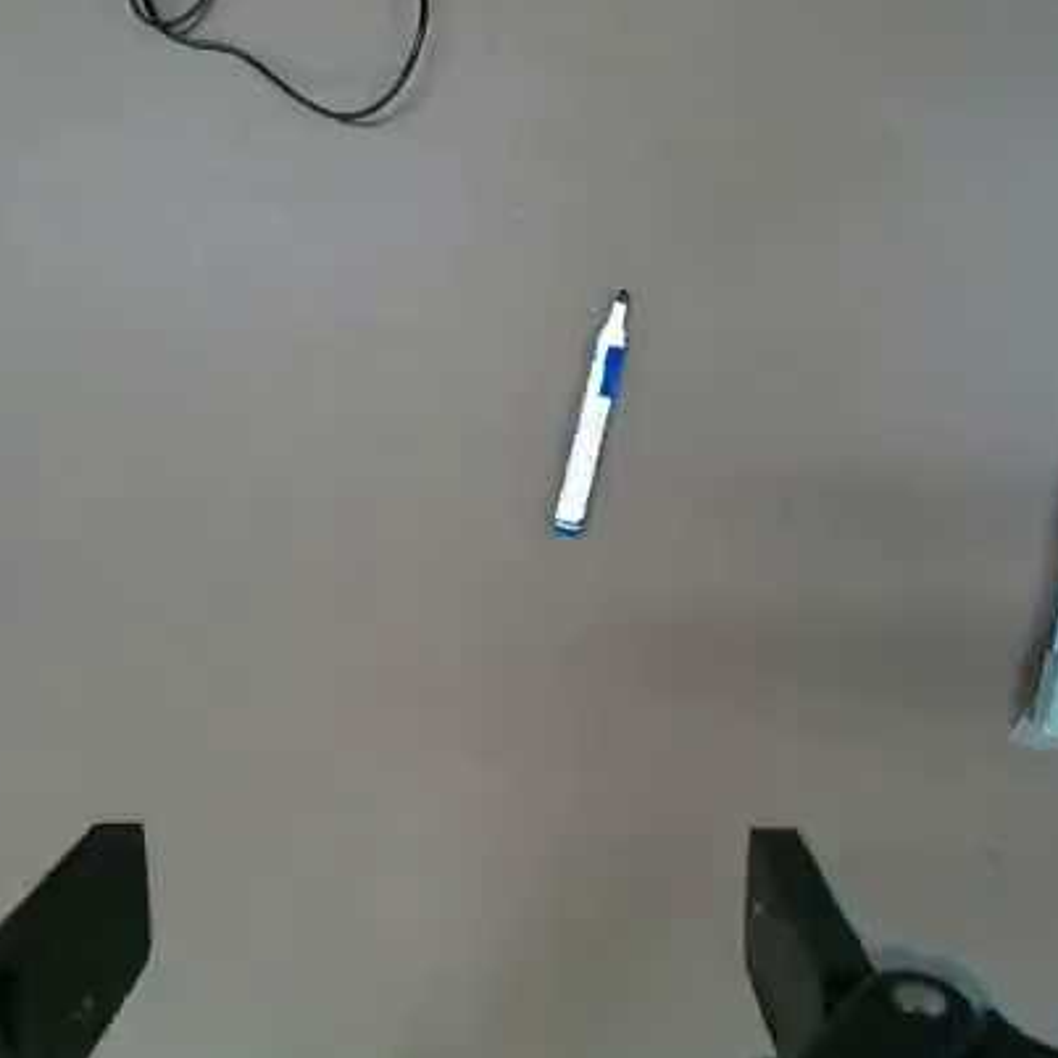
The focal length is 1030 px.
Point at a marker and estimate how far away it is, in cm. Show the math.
Pixel: (611, 340)
Edge pixels: (565, 535), (625, 290)
Size in the image = sqrt((625 - 565)^2 + (535 - 290)^2) = 252 px
Real size: about 13.8 cm
Distance = focal length * real size / size in the image = 1030 * 13.8 / 252 = 56.4 cm
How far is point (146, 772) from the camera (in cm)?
61.9
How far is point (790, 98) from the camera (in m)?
0.535
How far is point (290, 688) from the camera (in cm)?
60.4
